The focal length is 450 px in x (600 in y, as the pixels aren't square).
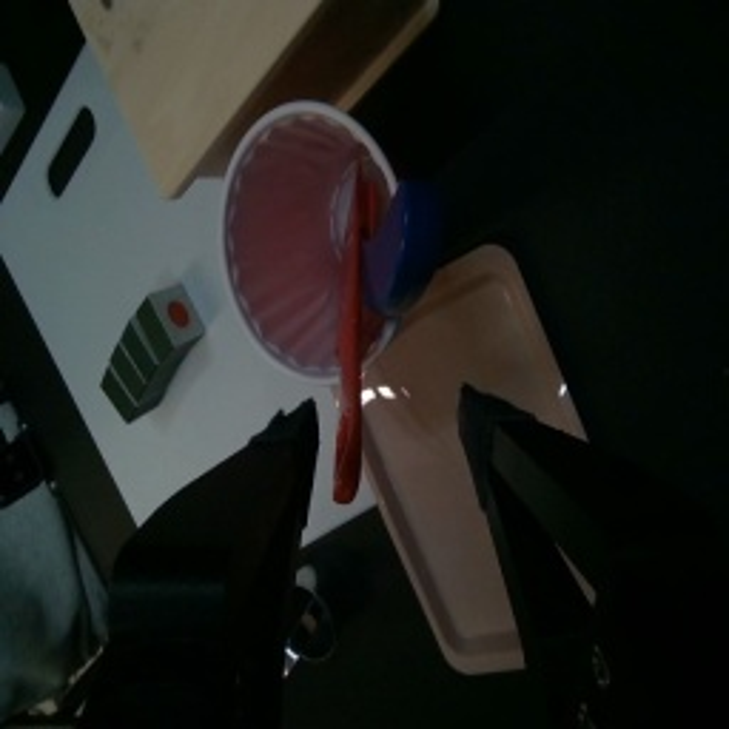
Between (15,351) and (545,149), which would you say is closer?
(545,149)

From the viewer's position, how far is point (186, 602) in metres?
0.070

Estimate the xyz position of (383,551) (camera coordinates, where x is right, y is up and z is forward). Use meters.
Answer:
(0.012, -0.106, 0.340)

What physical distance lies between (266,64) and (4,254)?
0.380m

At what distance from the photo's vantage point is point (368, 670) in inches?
14.62

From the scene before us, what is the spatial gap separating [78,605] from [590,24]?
868 millimetres

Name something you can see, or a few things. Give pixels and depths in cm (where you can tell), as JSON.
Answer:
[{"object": "red toy knife", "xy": [348, 371]}, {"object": "blue toy knife", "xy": [414, 243], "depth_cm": 14.0}]

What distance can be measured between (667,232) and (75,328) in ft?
1.524

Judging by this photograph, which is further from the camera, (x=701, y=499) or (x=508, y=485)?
(x=701, y=499)

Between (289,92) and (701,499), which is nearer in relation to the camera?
(289,92)

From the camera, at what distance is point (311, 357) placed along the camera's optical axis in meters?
0.236

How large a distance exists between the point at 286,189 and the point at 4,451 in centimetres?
43.4

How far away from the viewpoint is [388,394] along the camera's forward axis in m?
0.311

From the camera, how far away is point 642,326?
24.5 centimetres

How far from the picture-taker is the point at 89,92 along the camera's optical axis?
1.120ft

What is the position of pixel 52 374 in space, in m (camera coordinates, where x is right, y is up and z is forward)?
(-0.311, -0.007, 0.436)

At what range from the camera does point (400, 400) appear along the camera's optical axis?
0.309m

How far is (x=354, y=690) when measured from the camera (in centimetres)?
38.2
